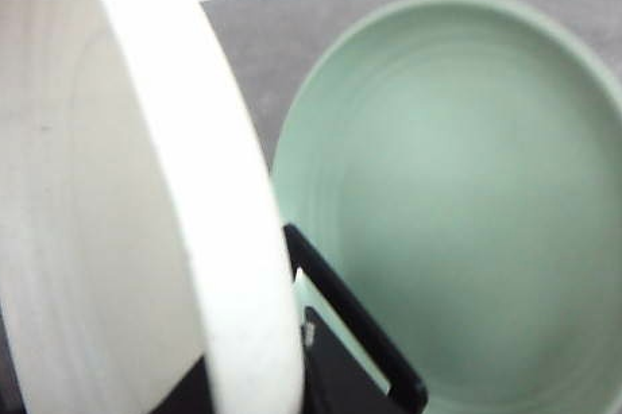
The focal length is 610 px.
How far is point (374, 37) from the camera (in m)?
0.291
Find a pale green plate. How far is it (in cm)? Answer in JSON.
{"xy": [466, 165], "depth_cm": 28.4}
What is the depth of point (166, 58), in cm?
7.9
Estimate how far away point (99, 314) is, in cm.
21.9
